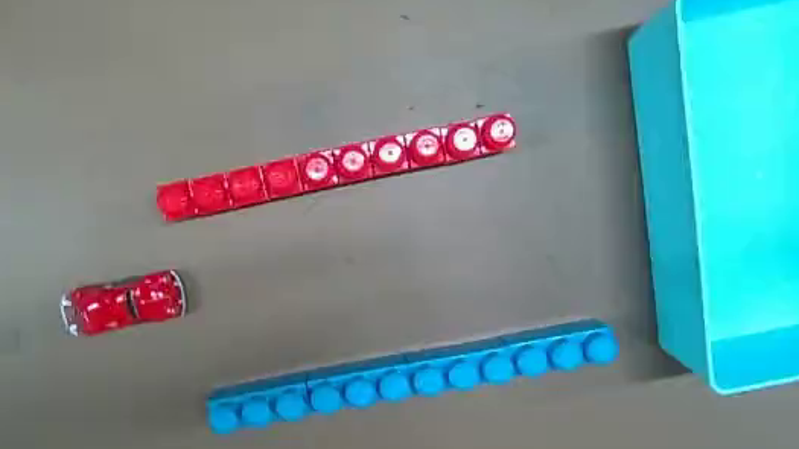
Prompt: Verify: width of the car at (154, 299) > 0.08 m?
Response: no

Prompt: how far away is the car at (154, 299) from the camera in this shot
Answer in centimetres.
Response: The car at (154, 299) sits about 53.3 cm away.

